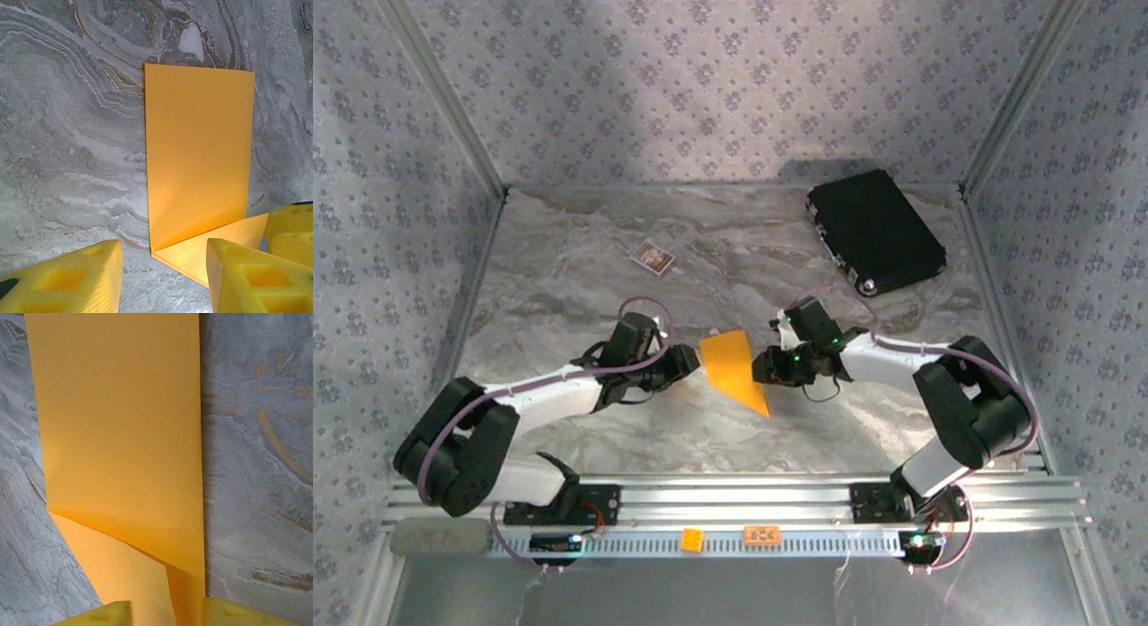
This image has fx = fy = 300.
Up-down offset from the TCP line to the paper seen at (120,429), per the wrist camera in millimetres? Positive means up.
+46
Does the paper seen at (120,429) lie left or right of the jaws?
left
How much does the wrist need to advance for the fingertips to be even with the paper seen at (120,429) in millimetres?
48
